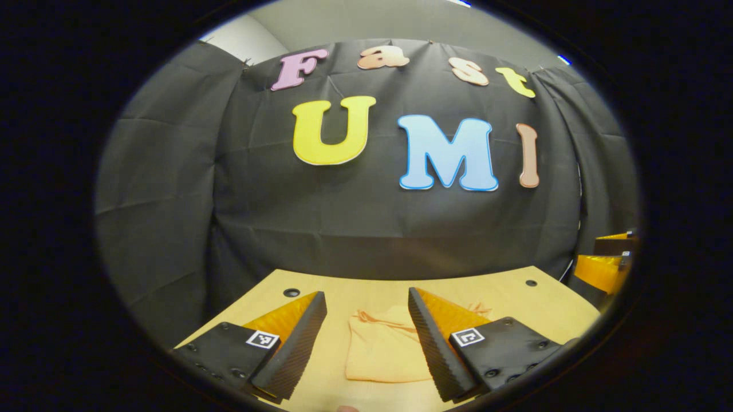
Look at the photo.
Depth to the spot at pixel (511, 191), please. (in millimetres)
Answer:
511mm.
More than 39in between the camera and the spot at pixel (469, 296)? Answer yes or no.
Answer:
No.
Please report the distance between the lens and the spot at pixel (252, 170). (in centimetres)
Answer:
67.4cm.
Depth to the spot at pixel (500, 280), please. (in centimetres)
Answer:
50.0cm.
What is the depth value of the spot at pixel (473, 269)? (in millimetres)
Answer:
582mm.
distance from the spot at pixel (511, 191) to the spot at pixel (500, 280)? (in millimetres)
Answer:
373mm.
